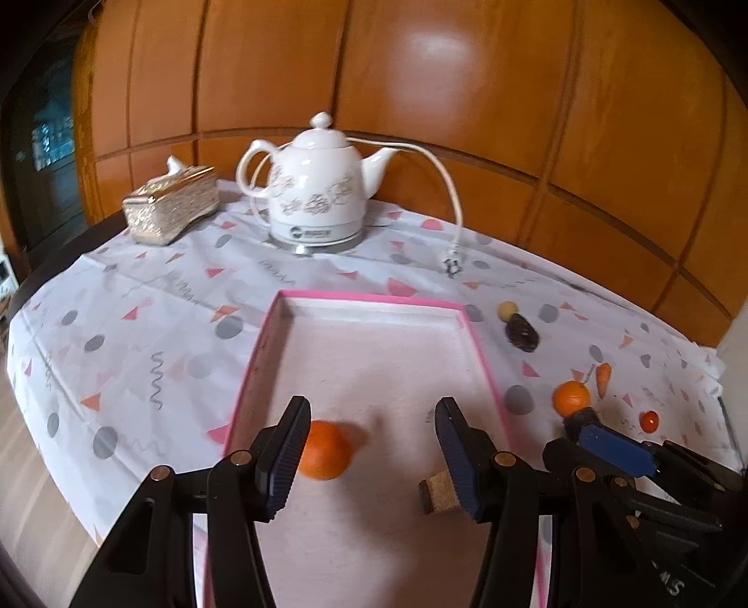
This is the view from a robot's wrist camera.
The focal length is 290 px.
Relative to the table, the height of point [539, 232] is 5.8 centimetres.
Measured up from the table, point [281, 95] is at 23.4 centimetres.
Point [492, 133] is 20.5 centimetres above the table.
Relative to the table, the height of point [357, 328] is 0.0 centimetres.
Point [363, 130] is 16.4 centimetres above the table.
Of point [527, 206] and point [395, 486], point [527, 206] is higher.
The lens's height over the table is 19.4 centimetres.
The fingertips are 8.1 centimetres off the table.
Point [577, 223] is 10.3 centimetres above the table.
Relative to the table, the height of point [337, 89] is 24.3 centimetres.
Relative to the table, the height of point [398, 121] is 18.9 centimetres.
